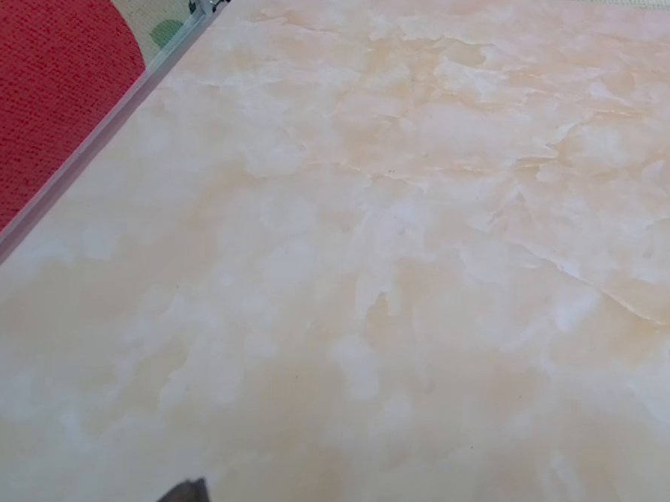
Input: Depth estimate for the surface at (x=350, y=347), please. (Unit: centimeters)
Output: 19.7cm
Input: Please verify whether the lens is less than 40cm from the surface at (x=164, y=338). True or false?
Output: true
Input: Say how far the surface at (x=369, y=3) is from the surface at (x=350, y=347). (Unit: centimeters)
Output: 25.8cm
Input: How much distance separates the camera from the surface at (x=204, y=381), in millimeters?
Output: 199mm
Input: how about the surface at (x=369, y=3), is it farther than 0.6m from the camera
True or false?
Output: false
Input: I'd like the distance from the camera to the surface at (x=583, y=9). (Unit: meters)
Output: 0.327m
